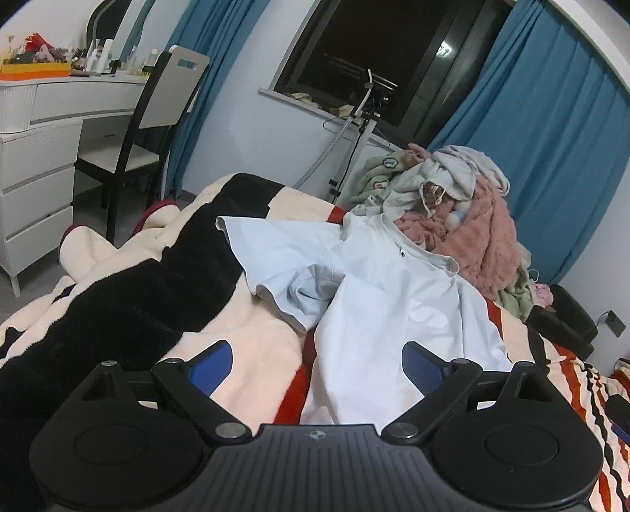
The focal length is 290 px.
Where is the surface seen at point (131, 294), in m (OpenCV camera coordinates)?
(-0.164, 0.018, 0.217)

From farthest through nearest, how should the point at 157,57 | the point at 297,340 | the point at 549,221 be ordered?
1. the point at 549,221
2. the point at 157,57
3. the point at 297,340

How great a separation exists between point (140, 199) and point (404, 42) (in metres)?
1.946

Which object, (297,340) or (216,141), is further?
(216,141)

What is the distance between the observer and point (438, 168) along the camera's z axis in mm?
1177

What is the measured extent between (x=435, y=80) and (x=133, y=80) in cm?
166.8

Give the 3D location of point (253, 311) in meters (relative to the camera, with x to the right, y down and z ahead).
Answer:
(-0.070, 0.040, 0.306)

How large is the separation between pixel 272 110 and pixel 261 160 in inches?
12.61

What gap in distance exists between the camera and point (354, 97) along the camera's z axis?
157.4cm

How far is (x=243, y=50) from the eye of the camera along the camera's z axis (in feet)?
4.477

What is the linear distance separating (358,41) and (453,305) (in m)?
1.719

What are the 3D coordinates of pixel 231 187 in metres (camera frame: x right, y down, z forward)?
(-0.156, -0.154, 0.487)

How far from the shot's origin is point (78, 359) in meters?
0.154

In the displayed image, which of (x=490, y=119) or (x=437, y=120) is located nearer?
(x=490, y=119)

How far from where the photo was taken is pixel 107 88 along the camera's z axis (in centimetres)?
69.6

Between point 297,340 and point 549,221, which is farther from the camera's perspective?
point 549,221

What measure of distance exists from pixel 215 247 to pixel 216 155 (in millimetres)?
1629

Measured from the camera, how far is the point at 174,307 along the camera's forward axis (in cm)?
24.3

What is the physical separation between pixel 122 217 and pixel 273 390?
1613 millimetres

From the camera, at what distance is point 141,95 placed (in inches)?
30.60

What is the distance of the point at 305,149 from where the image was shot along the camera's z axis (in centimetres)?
162.4

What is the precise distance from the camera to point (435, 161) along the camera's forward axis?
120.5 cm

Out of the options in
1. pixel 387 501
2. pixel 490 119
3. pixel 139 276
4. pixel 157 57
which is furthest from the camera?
pixel 490 119
